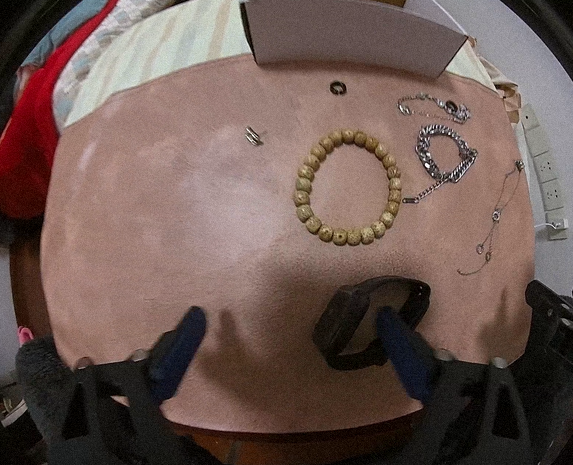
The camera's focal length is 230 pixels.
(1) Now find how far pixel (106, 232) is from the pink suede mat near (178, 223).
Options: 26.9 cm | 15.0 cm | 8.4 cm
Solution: 8.4 cm
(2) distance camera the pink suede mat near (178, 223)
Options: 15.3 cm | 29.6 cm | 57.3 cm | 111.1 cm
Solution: 15.3 cm
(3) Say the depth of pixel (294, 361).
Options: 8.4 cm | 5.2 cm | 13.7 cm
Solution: 13.7 cm
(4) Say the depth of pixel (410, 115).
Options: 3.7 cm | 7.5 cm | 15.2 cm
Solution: 15.2 cm
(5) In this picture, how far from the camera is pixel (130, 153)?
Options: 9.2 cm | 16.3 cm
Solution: 16.3 cm
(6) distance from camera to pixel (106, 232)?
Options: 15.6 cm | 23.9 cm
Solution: 15.6 cm
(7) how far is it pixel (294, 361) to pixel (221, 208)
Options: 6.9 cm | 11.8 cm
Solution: 11.8 cm
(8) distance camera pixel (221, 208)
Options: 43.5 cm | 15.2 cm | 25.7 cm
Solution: 15.2 cm
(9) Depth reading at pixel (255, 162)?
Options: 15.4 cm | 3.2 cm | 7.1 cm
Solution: 15.4 cm
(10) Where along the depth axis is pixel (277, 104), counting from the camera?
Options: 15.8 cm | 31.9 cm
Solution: 15.8 cm
